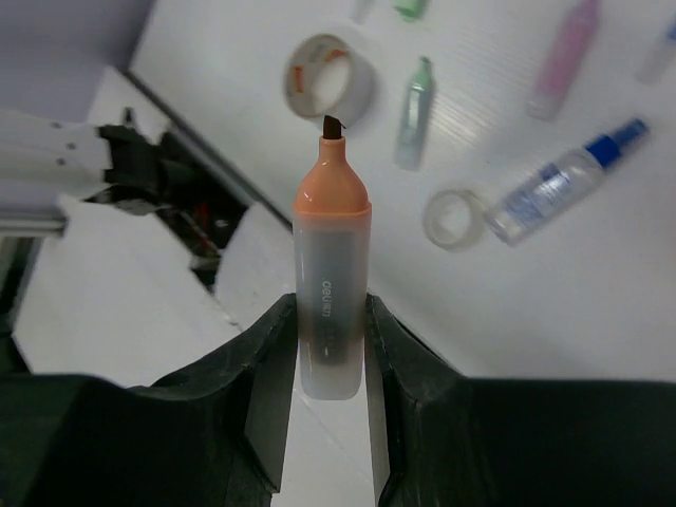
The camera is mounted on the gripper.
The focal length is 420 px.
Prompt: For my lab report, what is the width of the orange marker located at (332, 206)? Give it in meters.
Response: Approx. 0.022 meters.

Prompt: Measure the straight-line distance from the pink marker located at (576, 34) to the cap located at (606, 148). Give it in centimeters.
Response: Approx. 10.1 centimeters.

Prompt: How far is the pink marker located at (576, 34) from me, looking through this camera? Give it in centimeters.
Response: Approx. 32.7 centimeters.

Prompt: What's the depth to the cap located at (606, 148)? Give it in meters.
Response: Approx. 0.302 meters.

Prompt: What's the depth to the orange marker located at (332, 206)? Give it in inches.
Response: Approx. 4.6 inches.

